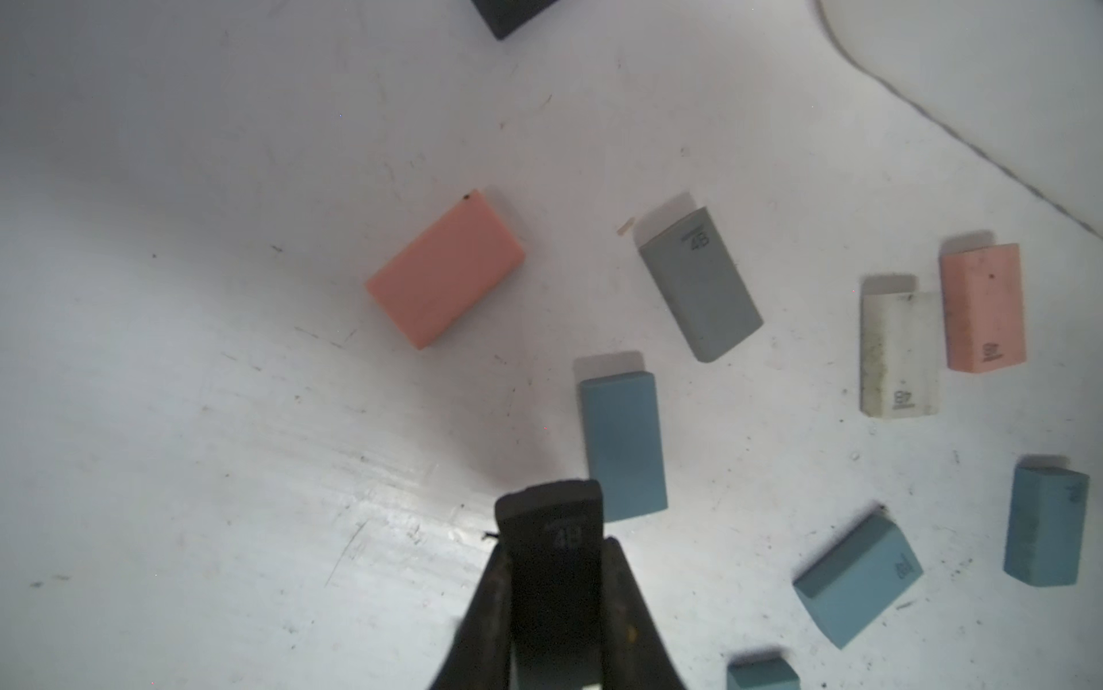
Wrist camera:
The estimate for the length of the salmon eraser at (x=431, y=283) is 4.4cm.
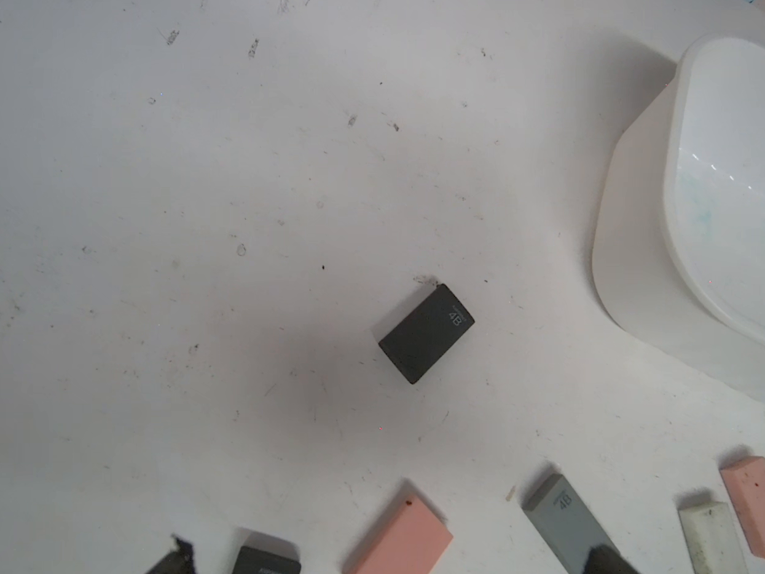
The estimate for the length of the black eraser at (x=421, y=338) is 4.5cm.
